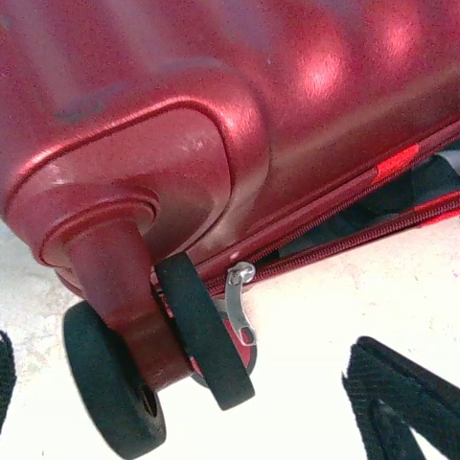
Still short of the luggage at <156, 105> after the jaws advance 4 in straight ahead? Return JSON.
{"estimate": false}
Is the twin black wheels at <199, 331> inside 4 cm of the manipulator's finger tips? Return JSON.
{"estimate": true}
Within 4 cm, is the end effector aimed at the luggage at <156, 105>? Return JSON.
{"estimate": false}
